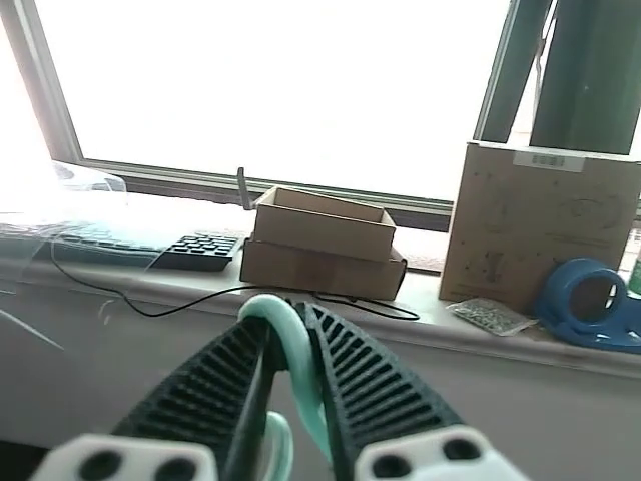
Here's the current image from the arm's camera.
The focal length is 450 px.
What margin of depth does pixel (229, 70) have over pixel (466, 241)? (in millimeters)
398 mm
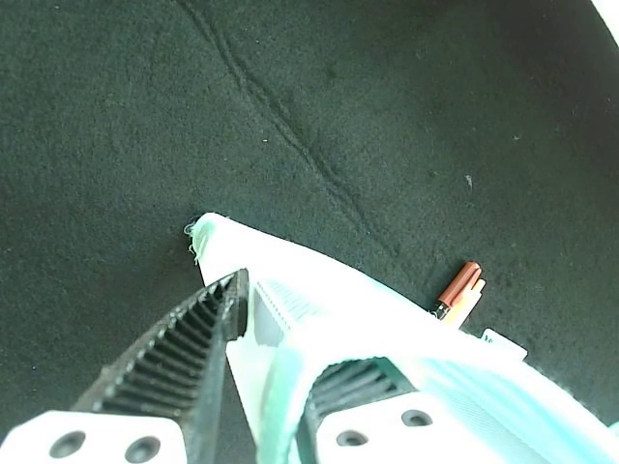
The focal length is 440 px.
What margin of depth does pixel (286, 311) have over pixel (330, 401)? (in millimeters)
26 mm
